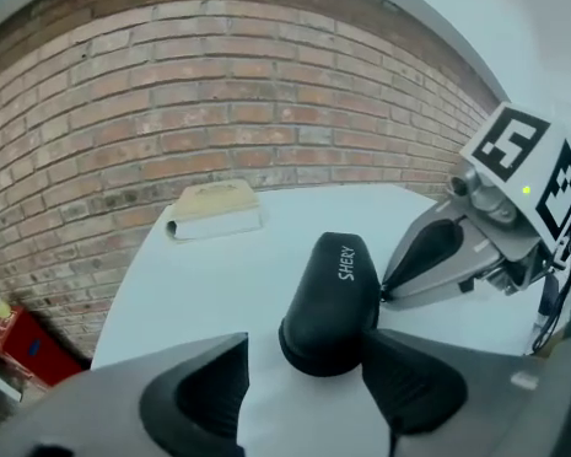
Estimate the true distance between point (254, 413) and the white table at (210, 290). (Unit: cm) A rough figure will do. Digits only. 14
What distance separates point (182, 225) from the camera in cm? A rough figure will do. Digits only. 28
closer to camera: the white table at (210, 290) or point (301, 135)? white table at (210, 290)
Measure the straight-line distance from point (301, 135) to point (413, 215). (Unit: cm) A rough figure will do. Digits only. 38
